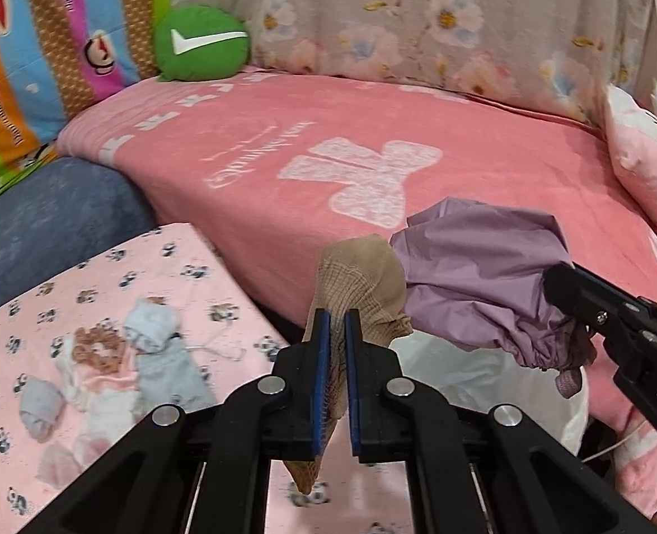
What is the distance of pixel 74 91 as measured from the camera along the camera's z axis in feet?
2.330

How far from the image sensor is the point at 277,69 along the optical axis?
105.9 cm

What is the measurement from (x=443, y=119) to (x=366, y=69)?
370 millimetres

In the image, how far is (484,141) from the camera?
631 millimetres

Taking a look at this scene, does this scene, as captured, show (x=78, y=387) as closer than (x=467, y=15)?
Yes

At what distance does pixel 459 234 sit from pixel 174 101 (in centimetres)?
93.7

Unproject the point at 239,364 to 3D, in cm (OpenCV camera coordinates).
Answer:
(-9.4, 10.4, 34.8)

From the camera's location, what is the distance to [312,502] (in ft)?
0.813

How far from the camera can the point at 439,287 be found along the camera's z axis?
0.161 metres

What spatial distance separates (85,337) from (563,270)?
1.442ft

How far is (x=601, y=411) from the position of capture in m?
0.342

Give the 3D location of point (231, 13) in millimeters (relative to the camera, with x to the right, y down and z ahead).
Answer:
(-363, -903, 961)

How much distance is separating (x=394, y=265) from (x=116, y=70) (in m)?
1.152

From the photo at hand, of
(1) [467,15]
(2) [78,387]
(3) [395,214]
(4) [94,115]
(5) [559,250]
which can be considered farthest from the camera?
(4) [94,115]

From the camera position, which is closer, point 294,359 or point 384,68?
point 294,359

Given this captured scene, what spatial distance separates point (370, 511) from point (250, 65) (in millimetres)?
1306

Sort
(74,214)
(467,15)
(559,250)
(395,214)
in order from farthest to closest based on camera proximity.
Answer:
1. (467,15)
2. (74,214)
3. (395,214)
4. (559,250)

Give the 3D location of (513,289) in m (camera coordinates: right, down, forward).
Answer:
(0.086, 0.012, 0.145)

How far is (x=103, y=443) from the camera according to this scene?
10.32 inches

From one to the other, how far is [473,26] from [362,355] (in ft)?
3.026

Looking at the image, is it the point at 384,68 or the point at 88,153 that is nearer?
the point at 88,153

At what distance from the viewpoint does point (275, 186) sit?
1.656ft

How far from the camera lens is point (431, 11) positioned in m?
0.687
